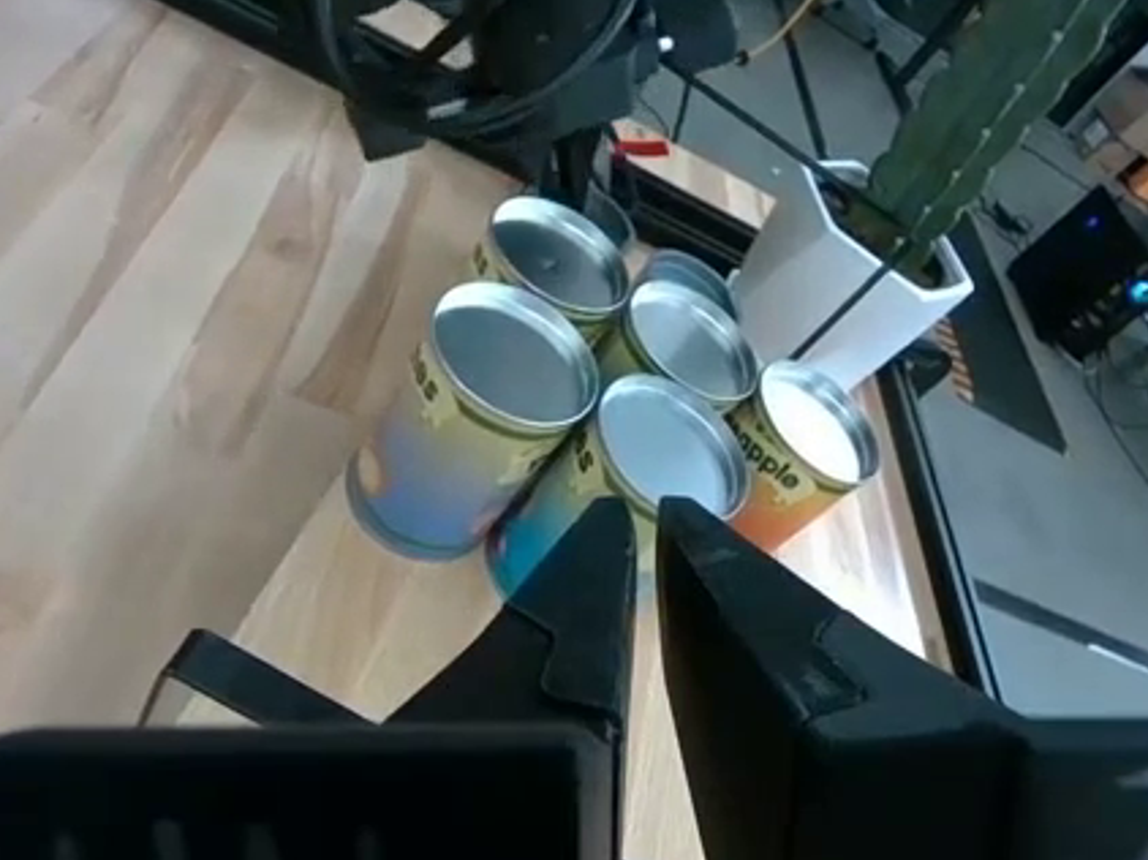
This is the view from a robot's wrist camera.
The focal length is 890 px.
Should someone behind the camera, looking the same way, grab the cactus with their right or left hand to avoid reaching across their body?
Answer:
right
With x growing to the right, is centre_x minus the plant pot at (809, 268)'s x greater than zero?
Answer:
no
